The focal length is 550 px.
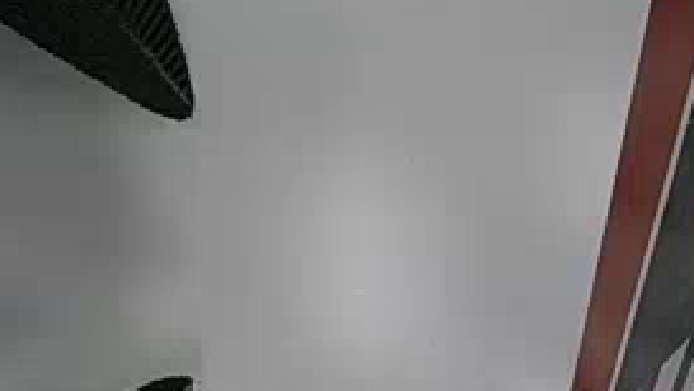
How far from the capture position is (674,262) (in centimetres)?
319.5

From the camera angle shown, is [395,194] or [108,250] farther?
[395,194]

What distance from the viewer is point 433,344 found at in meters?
0.322

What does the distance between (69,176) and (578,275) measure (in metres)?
0.377

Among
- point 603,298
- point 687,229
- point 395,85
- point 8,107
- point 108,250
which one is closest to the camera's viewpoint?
point 8,107

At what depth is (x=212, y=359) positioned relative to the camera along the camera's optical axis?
225 millimetres

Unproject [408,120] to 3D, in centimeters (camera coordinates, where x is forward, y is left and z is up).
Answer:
(25.1, -2.8, 3.4)

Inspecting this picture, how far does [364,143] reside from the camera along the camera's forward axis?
23.9 centimetres

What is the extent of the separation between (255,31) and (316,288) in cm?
11.2

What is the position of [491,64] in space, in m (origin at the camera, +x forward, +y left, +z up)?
(0.274, -0.073, 0.066)

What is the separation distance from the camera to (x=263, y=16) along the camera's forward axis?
0.194 m

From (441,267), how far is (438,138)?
7.7 centimetres

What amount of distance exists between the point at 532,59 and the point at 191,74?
18.9 cm

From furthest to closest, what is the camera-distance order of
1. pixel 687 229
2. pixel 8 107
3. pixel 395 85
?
pixel 687 229, pixel 395 85, pixel 8 107

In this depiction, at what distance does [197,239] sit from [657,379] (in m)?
4.597

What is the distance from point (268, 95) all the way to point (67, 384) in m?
0.119

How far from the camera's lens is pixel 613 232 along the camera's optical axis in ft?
8.096

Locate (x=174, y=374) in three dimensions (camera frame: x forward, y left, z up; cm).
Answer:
(21.6, 6.6, -6.9)

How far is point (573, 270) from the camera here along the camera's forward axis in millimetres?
416

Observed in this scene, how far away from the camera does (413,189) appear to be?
26.8 cm

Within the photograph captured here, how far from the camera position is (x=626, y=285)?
9.190 ft

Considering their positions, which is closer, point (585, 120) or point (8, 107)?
point (8, 107)

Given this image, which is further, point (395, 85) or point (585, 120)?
point (585, 120)
